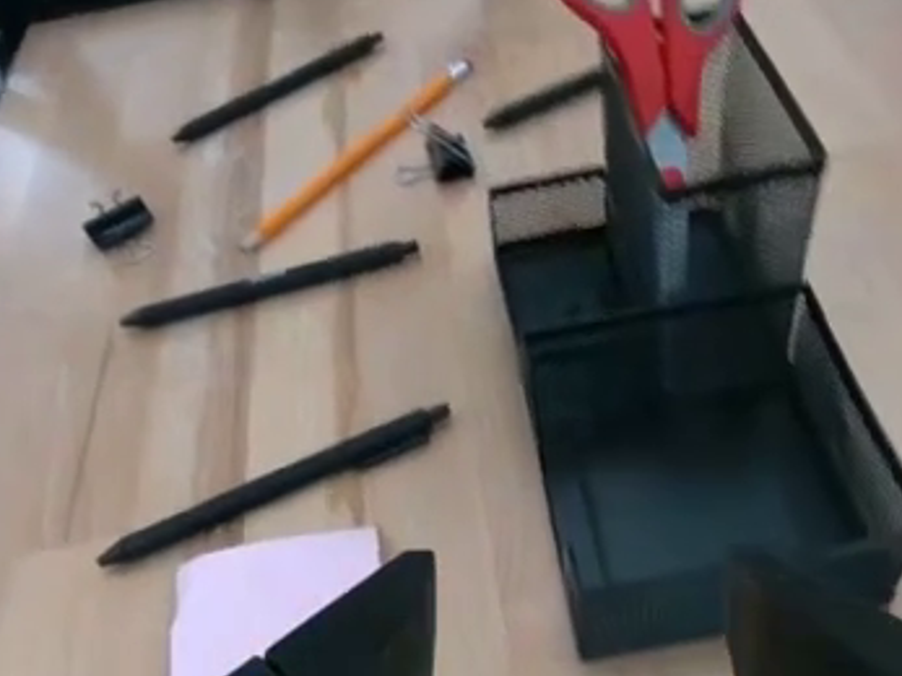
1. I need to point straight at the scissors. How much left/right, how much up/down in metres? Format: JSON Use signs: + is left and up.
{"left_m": -0.049, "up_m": 0.084}
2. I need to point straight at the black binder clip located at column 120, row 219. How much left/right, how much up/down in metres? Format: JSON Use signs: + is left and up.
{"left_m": 0.209, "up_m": 0.011}
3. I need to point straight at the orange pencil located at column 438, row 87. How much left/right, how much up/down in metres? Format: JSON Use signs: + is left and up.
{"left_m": 0.046, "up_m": 0.078}
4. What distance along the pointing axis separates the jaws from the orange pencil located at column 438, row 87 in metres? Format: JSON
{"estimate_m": 0.433}
